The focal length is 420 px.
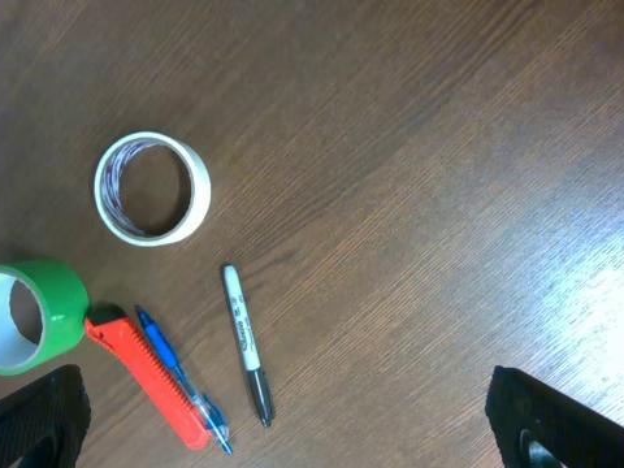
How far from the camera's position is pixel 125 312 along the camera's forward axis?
362mm

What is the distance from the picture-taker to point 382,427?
34.4cm

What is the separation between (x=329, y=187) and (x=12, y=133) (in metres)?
0.292

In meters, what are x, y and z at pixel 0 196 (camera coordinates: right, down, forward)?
(-0.286, -0.034, 0.371)

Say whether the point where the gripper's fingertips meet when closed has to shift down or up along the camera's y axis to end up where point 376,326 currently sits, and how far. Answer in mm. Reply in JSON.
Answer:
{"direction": "down", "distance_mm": 40}

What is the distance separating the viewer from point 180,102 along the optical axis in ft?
1.139

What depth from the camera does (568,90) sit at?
31.5cm

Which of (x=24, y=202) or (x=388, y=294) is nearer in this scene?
(x=388, y=294)

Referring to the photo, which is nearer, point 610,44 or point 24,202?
point 610,44

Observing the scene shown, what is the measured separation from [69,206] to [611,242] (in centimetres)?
43.9

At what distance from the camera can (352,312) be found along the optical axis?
0.341 metres

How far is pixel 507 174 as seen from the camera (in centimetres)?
32.3

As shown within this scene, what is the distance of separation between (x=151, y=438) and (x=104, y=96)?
0.995 ft

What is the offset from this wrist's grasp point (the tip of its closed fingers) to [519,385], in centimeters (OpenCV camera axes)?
(4.6, -0.4, -0.9)

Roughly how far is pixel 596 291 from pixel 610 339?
0.122 ft

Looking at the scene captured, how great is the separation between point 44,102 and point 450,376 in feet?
1.364

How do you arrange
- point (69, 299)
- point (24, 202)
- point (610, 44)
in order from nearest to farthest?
point (610, 44)
point (69, 299)
point (24, 202)

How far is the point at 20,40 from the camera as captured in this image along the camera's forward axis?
360 millimetres

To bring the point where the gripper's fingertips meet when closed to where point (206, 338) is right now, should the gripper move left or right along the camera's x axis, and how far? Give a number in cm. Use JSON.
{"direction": "left", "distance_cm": 8.6}

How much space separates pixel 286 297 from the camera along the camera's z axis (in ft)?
1.136

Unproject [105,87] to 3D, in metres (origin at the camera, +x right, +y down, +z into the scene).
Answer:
(-0.178, -0.126, 0.354)

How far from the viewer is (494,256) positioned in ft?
1.073

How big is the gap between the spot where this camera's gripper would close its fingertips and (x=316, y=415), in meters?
0.279

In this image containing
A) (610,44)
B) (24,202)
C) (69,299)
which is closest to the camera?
(610,44)

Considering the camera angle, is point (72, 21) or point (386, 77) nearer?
point (386, 77)

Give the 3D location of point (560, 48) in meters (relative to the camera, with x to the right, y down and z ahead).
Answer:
(0.181, -0.135, 0.314)

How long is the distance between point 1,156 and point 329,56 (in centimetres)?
30.7
